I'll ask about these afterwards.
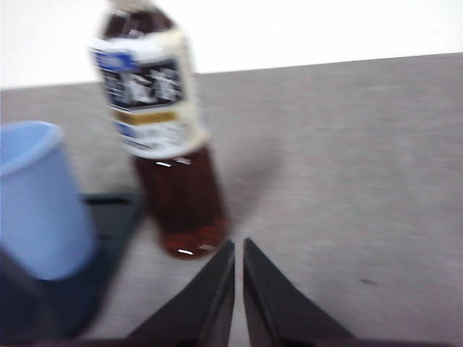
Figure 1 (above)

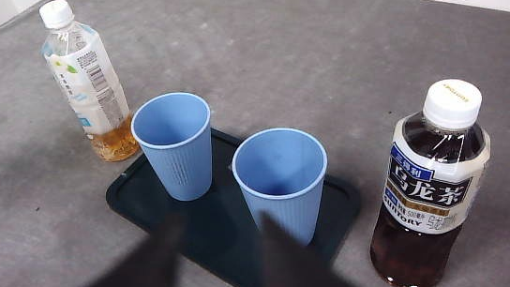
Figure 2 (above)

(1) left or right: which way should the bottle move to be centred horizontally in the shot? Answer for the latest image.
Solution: left
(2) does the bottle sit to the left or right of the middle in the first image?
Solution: left
